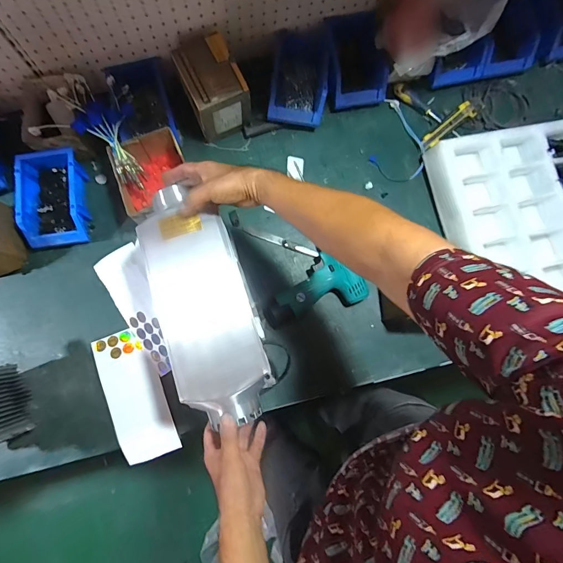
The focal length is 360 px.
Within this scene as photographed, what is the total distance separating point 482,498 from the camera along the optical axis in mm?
229

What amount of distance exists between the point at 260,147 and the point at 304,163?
0.106 m

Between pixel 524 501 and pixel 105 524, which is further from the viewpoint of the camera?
pixel 105 524

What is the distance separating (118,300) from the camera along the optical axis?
0.715m

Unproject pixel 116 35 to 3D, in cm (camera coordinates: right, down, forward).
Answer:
(-32.1, -47.8, 64.1)

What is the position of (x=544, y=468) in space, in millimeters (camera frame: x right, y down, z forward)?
(138, 98, 209)

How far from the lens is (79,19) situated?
23.17 inches

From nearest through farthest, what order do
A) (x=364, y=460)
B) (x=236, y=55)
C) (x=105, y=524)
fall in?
(x=364, y=460) < (x=236, y=55) < (x=105, y=524)

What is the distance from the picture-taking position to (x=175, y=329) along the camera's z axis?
521 mm

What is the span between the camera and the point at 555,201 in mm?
752

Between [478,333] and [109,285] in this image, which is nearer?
[478,333]

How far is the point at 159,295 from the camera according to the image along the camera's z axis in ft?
1.730

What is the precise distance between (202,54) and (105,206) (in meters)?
0.372

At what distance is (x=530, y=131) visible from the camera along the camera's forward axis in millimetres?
770

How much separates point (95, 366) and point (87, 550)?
1017 millimetres

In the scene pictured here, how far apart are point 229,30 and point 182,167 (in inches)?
14.86

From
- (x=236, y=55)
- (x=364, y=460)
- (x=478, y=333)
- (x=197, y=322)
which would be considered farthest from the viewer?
(x=236, y=55)

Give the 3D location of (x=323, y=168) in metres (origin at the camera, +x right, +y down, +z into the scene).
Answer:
(0.091, -0.254, 0.791)

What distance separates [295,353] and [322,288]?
0.137 m

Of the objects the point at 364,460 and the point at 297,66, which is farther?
the point at 297,66

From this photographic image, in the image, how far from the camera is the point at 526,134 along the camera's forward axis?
30.40 inches

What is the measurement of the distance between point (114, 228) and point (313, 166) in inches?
18.11

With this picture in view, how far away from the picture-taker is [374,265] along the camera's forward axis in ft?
1.264
